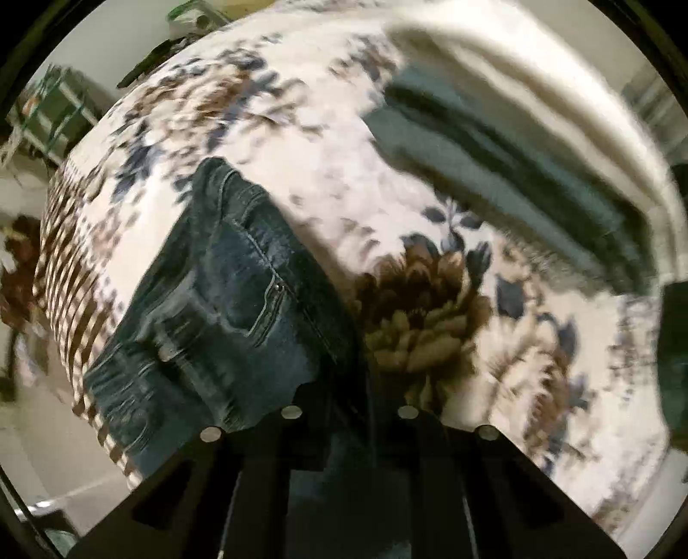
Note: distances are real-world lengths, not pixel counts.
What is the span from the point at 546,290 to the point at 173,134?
0.591 meters

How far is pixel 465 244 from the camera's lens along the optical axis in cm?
26.8

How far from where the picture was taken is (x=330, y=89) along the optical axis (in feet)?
1.018

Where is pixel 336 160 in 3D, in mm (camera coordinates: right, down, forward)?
(-13, -156, 289)

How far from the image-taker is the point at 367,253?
26.5 cm

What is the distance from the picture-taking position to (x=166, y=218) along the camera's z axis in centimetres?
27.4

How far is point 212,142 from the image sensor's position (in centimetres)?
29.6

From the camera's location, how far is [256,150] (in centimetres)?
29.2

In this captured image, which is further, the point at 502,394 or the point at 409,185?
the point at 409,185

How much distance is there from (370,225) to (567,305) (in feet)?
0.942

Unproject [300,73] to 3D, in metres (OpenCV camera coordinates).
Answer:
(-0.076, -0.357, 0.320)

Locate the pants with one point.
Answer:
[222, 301]

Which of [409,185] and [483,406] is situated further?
[409,185]

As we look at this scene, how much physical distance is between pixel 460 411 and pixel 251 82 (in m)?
0.556

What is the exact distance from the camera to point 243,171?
28.6cm

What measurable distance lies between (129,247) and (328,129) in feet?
1.038

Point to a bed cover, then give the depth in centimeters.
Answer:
[327, 141], 29.4 centimeters

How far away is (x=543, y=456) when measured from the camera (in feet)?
0.726
